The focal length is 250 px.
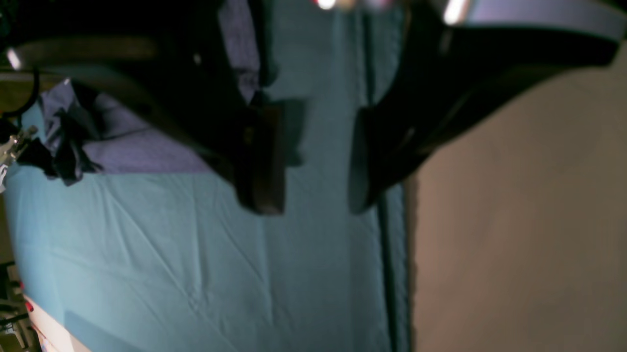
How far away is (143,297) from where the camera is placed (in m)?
0.483

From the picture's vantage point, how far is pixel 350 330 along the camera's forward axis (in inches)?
10.90

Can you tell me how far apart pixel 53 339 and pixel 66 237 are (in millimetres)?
539

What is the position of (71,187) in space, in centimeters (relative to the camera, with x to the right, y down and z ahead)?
(-54.9, 2.8, 60.0)

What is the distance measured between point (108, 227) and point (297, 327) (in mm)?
447

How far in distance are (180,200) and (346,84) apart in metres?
0.316

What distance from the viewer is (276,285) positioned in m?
0.324

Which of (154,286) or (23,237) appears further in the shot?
(23,237)

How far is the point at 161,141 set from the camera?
0.393m

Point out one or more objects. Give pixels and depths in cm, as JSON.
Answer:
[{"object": "T-shirt", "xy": [142, 151], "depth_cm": 41.5}]

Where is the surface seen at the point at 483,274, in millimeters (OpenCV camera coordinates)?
(137, 80, 213)

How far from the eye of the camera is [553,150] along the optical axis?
0.605 feet

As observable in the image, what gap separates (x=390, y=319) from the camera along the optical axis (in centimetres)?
25.4

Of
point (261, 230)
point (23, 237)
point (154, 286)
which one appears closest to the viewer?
point (261, 230)

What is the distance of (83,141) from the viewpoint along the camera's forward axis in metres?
0.501

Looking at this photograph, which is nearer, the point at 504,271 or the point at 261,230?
the point at 504,271

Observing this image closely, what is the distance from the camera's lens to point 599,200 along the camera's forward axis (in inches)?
6.82

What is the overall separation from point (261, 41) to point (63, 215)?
69.1cm
